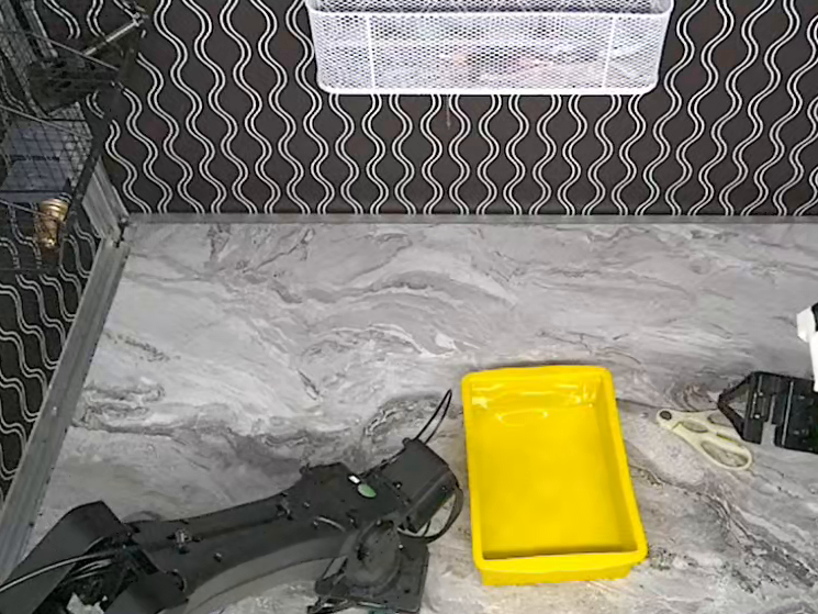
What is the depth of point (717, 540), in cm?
92.0
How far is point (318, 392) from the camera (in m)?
1.040
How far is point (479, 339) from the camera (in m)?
1.094
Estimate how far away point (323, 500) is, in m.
0.620
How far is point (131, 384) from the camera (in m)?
1.048
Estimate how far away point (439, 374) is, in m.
1.064
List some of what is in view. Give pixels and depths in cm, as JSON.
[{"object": "yellow plastic bin", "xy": [552, 488], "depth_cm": 94.0}]
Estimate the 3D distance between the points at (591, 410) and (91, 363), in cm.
65.2
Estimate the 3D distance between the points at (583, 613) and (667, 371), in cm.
33.9
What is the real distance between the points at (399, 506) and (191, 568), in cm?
24.5
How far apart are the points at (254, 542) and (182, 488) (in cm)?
46.8
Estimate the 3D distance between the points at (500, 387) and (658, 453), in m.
0.207
